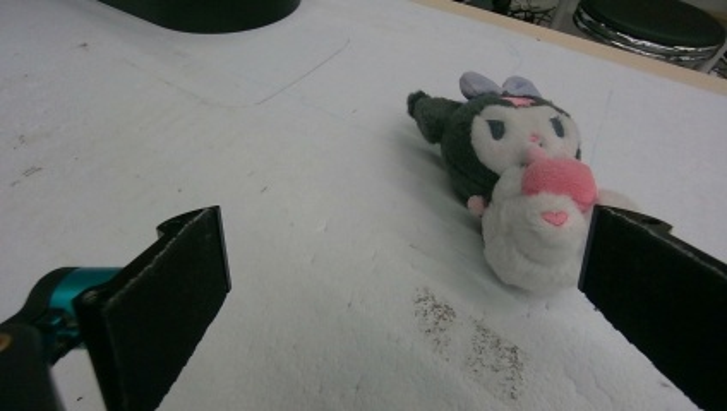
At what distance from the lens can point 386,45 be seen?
1.021 feet

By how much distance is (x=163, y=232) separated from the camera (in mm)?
75

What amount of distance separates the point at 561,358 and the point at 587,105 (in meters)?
0.197

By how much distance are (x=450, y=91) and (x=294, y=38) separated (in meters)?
0.141

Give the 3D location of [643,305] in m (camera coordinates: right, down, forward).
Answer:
(0.058, 0.021, 0.076)

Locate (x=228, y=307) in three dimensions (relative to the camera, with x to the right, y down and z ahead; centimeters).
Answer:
(-5.6, 4.3, 15.6)

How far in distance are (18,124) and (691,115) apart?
0.449 meters

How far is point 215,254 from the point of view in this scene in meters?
0.085

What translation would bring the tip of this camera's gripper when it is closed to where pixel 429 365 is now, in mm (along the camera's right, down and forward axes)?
(17, 56, 32)

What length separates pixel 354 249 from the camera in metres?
0.178

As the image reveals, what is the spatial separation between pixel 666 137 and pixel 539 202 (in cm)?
18.4

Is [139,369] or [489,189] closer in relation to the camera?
[139,369]

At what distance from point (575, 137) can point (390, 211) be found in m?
0.092

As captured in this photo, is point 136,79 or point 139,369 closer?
point 139,369

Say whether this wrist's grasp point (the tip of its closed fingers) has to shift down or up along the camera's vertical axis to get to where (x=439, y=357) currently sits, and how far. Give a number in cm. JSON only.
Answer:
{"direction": "down", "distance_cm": 5.4}

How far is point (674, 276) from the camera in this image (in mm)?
69

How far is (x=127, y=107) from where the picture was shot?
0.242 m

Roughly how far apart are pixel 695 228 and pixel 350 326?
0.190 meters

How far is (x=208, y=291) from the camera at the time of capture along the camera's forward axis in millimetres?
82

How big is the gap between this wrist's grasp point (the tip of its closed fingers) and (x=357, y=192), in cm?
9.1

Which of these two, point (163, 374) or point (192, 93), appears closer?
point (163, 374)

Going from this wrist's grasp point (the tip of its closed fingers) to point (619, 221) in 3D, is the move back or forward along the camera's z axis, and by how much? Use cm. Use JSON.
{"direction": "back", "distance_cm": 3.2}

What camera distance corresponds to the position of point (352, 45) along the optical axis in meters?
0.309

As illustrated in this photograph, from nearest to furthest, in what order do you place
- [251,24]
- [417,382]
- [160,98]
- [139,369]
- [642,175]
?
[139,369]
[417,382]
[642,175]
[160,98]
[251,24]

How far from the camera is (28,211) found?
0.602 ft

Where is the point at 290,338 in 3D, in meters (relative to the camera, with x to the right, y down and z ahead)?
(-0.029, 0.053, 0.149)

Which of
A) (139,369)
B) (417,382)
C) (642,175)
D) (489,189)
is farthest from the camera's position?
(642,175)
